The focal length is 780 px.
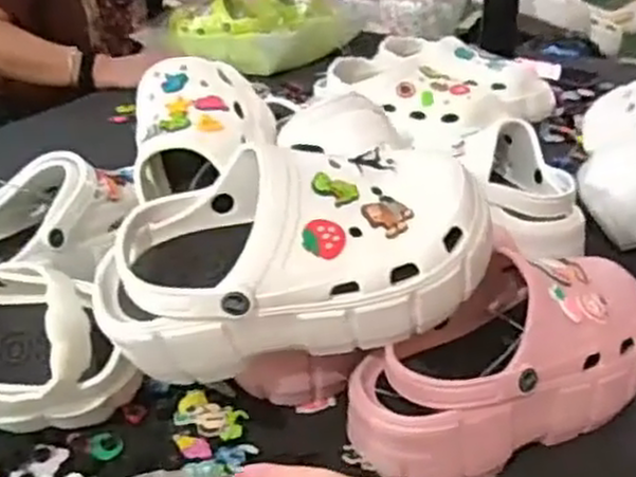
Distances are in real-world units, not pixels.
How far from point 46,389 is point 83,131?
802mm

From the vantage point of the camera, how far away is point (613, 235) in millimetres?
743

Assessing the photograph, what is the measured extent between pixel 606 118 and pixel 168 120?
1.563ft

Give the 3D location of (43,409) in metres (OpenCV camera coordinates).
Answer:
(-0.180, 0.113, 0.512)

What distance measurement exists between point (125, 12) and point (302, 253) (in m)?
1.232

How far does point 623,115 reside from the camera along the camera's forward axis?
83.1 cm

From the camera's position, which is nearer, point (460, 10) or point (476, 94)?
point (476, 94)

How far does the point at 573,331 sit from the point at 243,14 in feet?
3.373

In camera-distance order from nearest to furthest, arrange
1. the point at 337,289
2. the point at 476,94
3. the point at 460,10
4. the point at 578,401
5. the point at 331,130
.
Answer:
the point at 337,289 → the point at 578,401 → the point at 331,130 → the point at 476,94 → the point at 460,10

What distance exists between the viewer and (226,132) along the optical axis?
0.675 m

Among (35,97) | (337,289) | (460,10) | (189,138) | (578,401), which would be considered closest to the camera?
(337,289)

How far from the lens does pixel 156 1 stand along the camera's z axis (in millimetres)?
1587

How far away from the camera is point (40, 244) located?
0.637 m

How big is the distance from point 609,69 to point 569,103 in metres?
0.698

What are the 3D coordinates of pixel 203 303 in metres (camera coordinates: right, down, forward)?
(-0.066, 0.038, 0.453)

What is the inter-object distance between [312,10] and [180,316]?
1067 mm

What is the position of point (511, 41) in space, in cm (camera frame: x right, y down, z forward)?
(35.6, -36.0, 143.0)

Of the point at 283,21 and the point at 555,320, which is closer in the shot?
the point at 555,320

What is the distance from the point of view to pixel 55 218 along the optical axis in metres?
0.651

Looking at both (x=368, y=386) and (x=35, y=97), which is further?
(x=35, y=97)

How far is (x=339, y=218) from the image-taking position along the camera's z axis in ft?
1.552

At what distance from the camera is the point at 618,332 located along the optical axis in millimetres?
532

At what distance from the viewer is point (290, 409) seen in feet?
1.875
